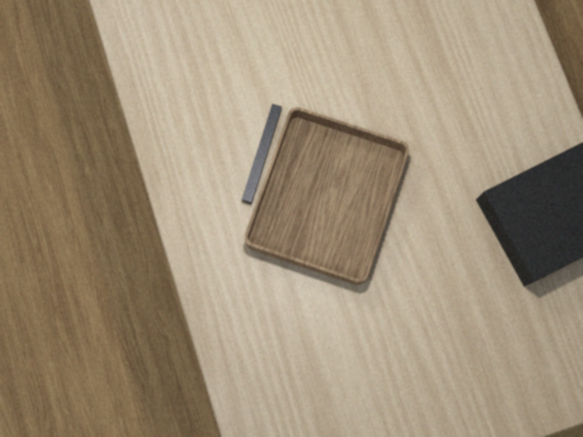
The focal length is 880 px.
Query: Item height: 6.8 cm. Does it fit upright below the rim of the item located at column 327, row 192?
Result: no
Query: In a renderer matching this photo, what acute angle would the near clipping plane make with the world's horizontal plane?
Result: approx. 11 degrees
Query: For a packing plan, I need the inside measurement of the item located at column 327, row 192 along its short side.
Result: approx. 14.7 cm
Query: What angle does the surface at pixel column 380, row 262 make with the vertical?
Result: approx. 90 degrees
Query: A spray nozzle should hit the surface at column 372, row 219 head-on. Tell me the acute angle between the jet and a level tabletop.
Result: approx. 90 degrees
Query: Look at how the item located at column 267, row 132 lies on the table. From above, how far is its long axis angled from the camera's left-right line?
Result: approx. 73 degrees
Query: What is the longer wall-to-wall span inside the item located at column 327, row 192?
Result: approx. 17.4 cm
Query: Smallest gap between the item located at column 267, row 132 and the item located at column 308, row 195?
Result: approx. 0.8 cm
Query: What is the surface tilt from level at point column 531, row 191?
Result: approx. 0 degrees
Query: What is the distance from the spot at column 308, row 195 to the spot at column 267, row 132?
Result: approx. 9.3 cm
